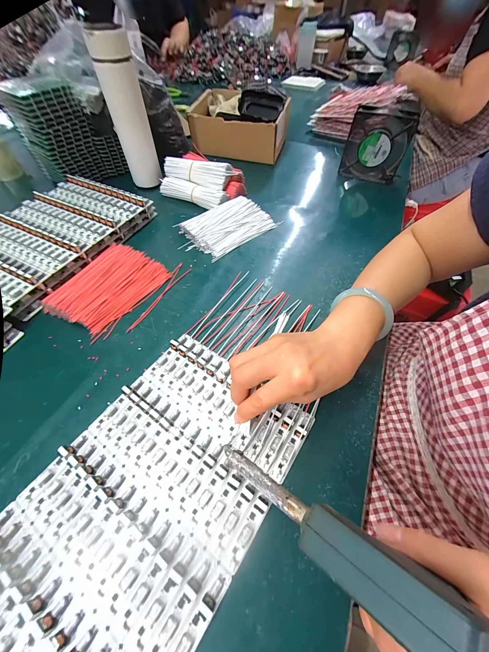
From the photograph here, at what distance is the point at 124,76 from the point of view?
0.381 metres

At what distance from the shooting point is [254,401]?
0.221 meters

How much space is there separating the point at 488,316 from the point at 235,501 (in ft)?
0.841

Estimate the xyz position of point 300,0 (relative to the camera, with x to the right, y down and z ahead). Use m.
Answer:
(0.303, -1.760, 1.324)

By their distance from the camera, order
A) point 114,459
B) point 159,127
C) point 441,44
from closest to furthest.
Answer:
point 114,459 → point 159,127 → point 441,44

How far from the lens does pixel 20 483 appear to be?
231 mm

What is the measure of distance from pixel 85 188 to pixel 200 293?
33.0 cm

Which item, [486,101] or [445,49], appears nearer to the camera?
[486,101]

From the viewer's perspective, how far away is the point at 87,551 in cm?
20.4

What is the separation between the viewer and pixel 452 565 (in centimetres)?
14.9

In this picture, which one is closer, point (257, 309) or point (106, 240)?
point (257, 309)

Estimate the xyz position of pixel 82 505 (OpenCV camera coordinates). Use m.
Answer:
(-0.146, 0.162, 0.222)

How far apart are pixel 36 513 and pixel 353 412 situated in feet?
1.050

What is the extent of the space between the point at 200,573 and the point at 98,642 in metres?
0.079

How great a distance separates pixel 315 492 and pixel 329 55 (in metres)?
1.803

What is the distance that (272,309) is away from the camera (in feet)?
1.165

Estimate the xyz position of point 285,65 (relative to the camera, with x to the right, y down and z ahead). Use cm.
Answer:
(20.0, -126.1, 118.5)

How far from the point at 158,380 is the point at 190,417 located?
0.199 ft

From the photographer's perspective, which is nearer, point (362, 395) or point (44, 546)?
point (44, 546)

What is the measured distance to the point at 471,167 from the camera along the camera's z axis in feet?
2.834

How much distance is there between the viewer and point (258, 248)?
433 millimetres

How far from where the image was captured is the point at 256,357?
22.6 centimetres

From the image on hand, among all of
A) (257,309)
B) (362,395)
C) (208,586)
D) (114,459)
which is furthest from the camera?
(257,309)
